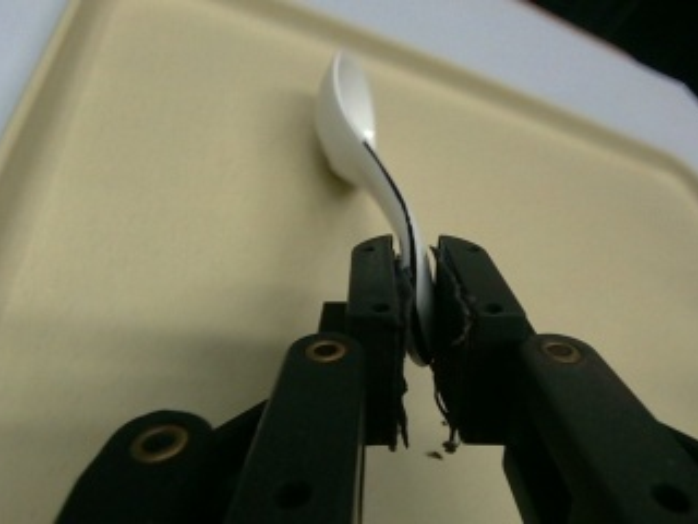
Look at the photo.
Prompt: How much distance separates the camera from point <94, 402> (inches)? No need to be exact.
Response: 4

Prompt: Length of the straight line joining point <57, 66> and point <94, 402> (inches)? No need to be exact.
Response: 4

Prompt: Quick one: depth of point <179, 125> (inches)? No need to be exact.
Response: 6

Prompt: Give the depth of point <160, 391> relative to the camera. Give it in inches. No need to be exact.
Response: 4

